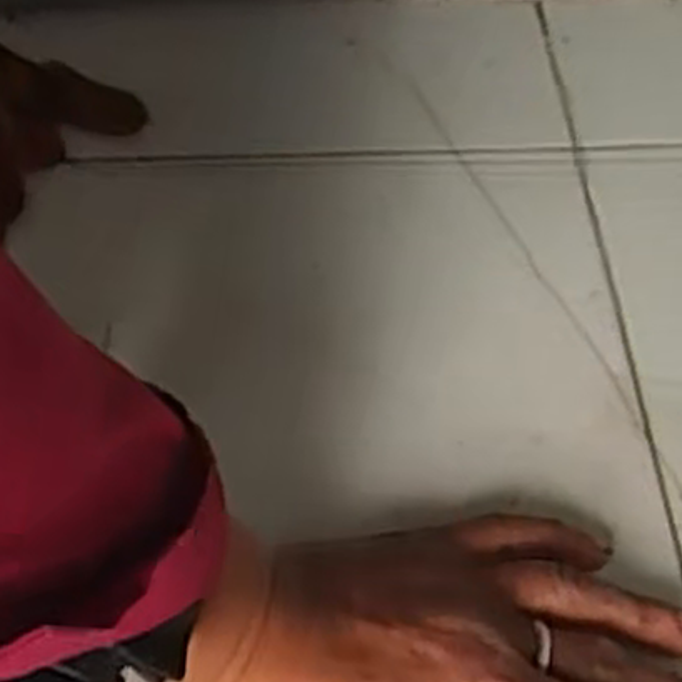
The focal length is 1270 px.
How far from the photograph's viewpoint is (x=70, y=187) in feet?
1.790

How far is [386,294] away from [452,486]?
9.3 centimetres

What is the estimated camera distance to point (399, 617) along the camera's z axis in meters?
0.387

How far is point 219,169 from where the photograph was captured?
1.808ft

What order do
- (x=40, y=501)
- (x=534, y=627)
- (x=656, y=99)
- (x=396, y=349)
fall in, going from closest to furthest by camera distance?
1. (x=40, y=501)
2. (x=534, y=627)
3. (x=396, y=349)
4. (x=656, y=99)

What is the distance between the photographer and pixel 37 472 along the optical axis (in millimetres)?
302

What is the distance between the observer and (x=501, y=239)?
20.84 inches

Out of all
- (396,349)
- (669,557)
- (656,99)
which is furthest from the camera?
(656,99)

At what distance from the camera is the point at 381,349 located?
1.649 ft

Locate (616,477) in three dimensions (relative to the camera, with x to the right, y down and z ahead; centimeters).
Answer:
(9.8, 4.9, 46.8)

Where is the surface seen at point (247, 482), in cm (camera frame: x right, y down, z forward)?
(-3.5, 5.2, 47.3)

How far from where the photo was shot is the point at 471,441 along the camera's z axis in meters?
0.472

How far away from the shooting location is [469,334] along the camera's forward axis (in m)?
0.504

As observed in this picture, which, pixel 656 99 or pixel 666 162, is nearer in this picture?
pixel 666 162

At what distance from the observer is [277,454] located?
47.7 cm

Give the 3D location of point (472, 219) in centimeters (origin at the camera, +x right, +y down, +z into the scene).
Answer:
(5.5, -5.2, 53.8)

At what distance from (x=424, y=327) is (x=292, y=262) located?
64 millimetres

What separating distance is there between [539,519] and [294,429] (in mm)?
97

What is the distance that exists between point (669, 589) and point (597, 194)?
184 mm

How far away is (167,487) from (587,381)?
204 mm

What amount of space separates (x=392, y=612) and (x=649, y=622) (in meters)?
0.091

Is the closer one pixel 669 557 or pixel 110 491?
pixel 110 491

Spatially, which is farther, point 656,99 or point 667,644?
point 656,99
